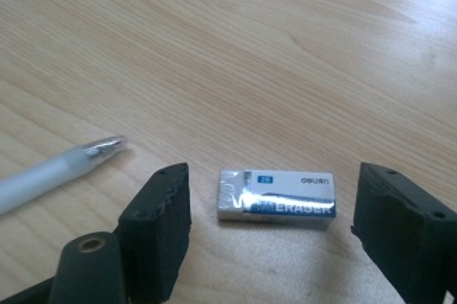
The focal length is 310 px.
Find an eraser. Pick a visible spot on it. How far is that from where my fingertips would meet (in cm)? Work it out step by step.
Where the fingertips would meet: pixel (270, 184), depth ~ 11.2 cm
Eraser: pixel (264, 195), depth ~ 11.3 cm
Forward = object depth - fingertip depth = 11.3 - 11.2 = 0.1 cm
Right of the fingertips ~ -0.2 cm
Down from the fingertips ~ 0.4 cm
Distance = sqrt(forward**2 + right**2 + down**2) = sqrt(0.1**2 + (-0.2)**2 + 0.4**2) = 0.5 cm
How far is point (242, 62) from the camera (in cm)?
15.6
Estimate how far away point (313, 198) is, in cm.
11.3
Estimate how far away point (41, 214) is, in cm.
11.8
